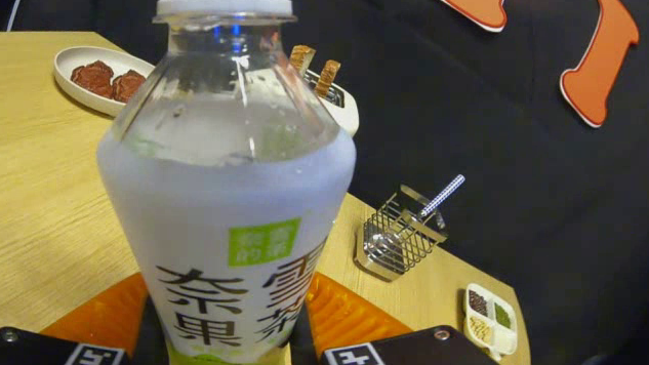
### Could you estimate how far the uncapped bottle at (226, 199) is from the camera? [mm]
59

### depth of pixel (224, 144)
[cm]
6.1

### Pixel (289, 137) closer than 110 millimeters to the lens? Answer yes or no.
yes

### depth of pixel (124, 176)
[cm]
5.8

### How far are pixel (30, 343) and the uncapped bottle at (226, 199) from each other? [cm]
7.8

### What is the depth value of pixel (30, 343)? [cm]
5.6

